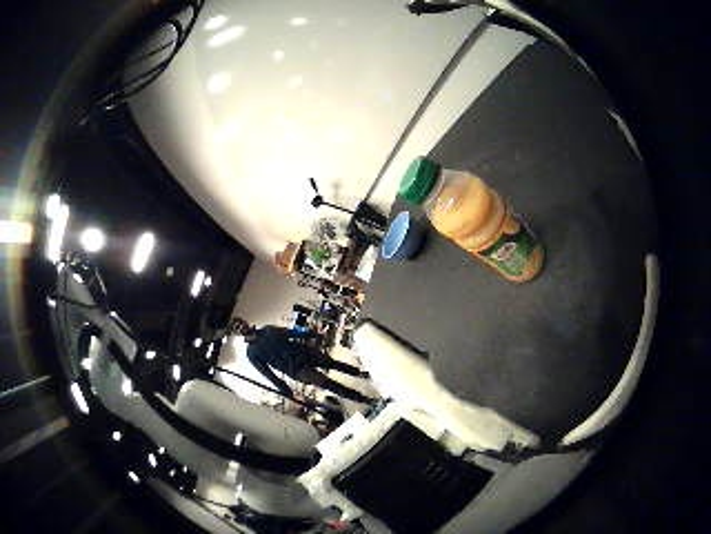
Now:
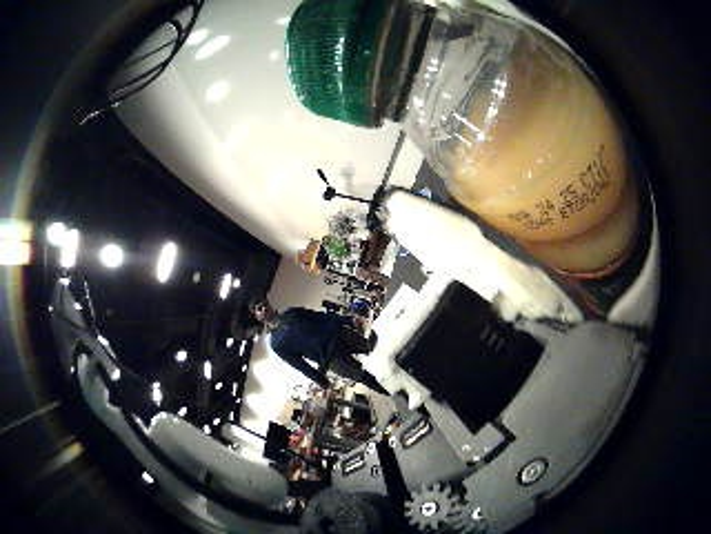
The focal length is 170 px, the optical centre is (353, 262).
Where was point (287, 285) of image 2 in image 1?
[259, 287]
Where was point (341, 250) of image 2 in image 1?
[320, 255]
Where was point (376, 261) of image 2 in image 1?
[354, 266]
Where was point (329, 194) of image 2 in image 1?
[317, 202]
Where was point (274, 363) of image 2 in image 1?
[241, 368]
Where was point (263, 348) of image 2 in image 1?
[230, 351]
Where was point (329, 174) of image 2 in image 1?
[319, 184]
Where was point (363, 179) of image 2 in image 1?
[349, 192]
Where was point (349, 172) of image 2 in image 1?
[338, 185]
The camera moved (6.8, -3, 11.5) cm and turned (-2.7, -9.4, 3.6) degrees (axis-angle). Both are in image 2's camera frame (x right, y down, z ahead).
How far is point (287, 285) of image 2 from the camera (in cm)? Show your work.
Match in image 1: (259, 287)
Lens distortion: too large to triangulate
Depth by eye ~ 600.1 cm
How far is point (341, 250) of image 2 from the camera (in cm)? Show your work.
Match in image 1: (320, 255)
Lens distortion: small
Without the rotation = (320, 255) rotated by (2.7, 9.4, -3.6) degrees = (348, 248)
Parallax in x = 348 - 341 = 7 px, too small to triangulate
Depth by eye ~ 149.8 cm
